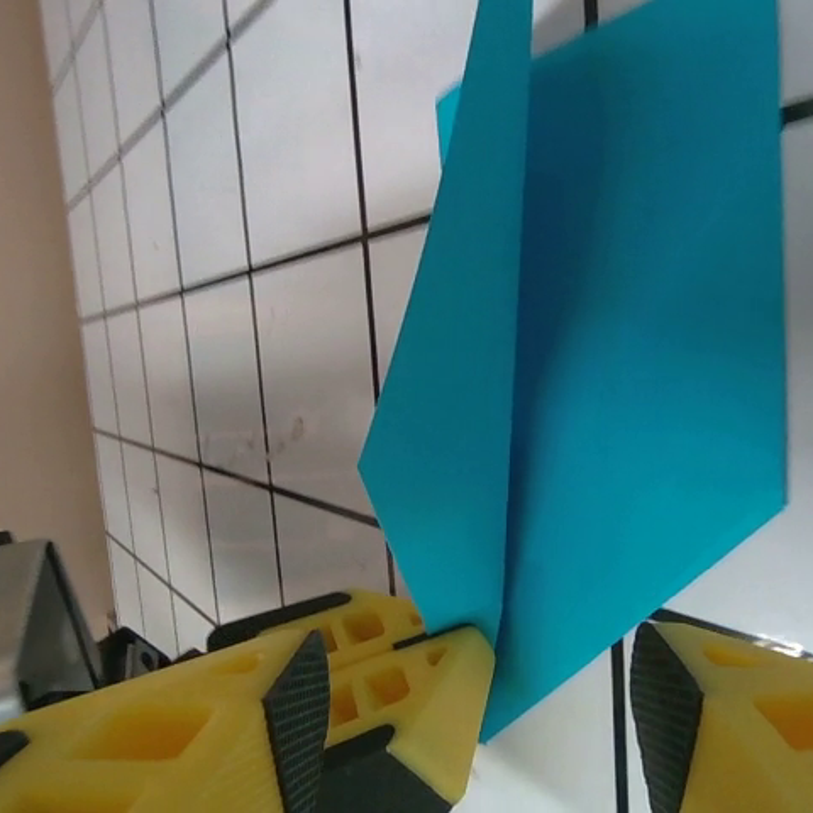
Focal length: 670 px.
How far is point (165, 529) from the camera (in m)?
0.474
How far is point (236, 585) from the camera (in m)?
0.370
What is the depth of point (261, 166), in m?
0.281
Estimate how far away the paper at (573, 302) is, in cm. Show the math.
True size ~ 15.3 cm
Opposite edges: (573, 43), (573, 673)
Size in the image = 673 - 43 = 630 px
Depth = focal length * true size / size in the image = 670 * 15.3 / 630 = 16.3 cm
